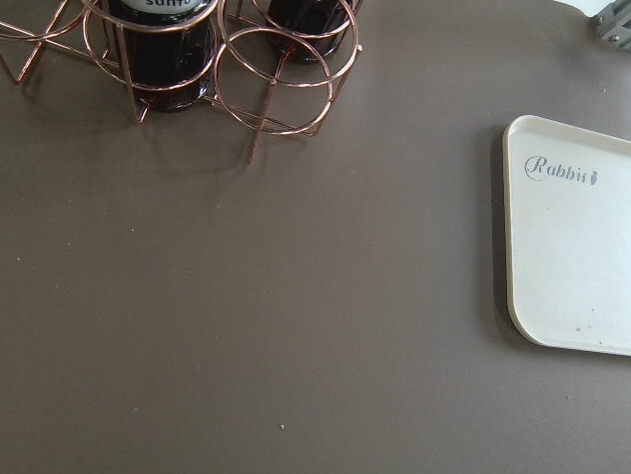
Estimate how far point [225, 358] lies from point [541, 83] in the physical scene. Roughly is fine. Don't use digits. Four hundred twenty millimetres
From where this photo was taken, how far away is point [541, 83]? Roughly is fine. Don't use digits. Four hundred eighty-seven millimetres
What's the distance to point [129, 286] from the camera position? Roughly is fine. Don't use digits. Three hundred twenty-seven millimetres
